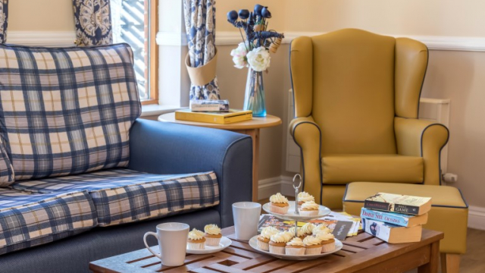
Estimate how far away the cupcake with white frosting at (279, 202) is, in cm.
205.1
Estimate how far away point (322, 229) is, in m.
1.916
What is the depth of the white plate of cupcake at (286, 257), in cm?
185.7
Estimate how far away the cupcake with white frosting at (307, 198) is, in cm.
211.7
